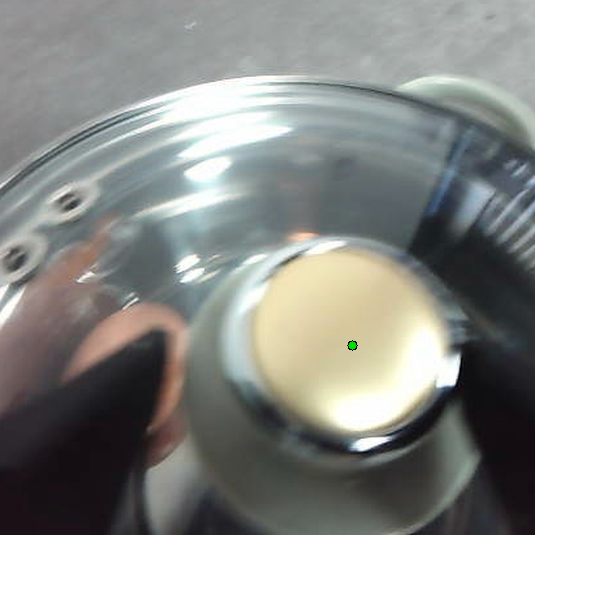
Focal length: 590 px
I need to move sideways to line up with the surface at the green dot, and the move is 0.009m to the right.
